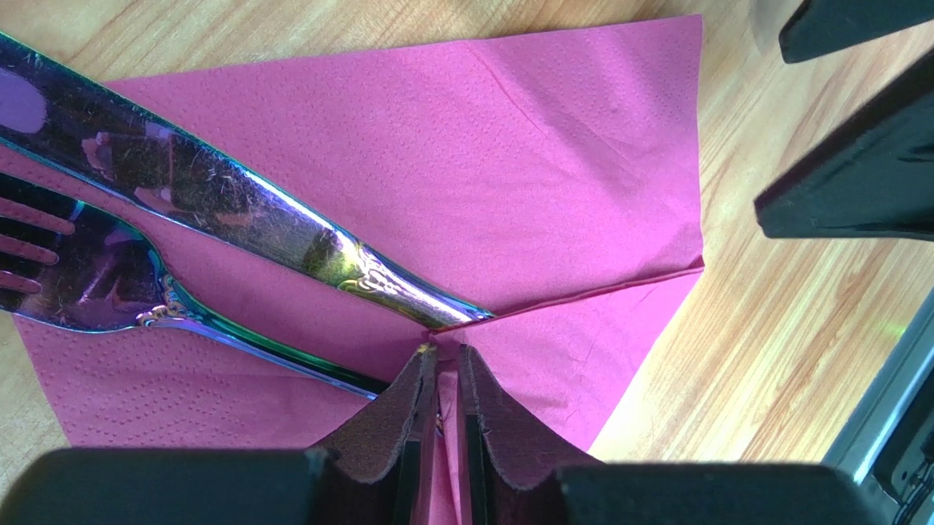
1. If this image were spun half a turn, would the gripper appear right of the slim shiny utensil at pixel (x=7, y=90)?
No
2. If someone wants to set a spoon beside the slim shiny utensil at pixel (x=7, y=90) on the same side as the gripper, which side, left or right, in the camera's view should they use?
Right
3. To crop the slim shiny utensil at pixel (x=7, y=90) out of the photo while keeping the fork at pixel (x=103, y=288), which edge should you trim from: bottom or top?
Top
